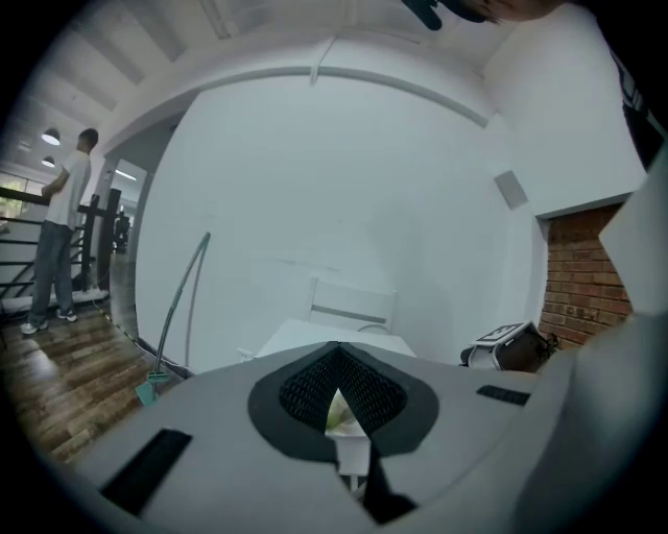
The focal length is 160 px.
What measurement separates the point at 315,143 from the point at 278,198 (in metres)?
0.324

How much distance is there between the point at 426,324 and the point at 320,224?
636mm

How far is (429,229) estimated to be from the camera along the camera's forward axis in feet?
2.070

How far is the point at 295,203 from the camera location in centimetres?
62.6

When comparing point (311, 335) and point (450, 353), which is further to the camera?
point (450, 353)

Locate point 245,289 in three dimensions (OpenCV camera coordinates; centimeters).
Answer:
(-38.4, 10.6, 61.7)

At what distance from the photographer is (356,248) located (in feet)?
2.055

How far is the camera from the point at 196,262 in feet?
1.995

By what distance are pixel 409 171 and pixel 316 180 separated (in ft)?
1.417

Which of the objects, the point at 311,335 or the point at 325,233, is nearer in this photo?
the point at 311,335

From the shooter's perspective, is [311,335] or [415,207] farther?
[415,207]

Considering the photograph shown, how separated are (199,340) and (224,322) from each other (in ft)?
0.708

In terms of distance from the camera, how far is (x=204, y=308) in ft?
2.000

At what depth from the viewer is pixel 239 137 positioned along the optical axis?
62.3 centimetres

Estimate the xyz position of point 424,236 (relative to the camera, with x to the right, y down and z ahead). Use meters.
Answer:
(0.386, -0.124, 0.630)

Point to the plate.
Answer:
(339,416)

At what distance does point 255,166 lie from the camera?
0.624 metres

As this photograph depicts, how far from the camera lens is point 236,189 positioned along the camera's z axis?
0.622m
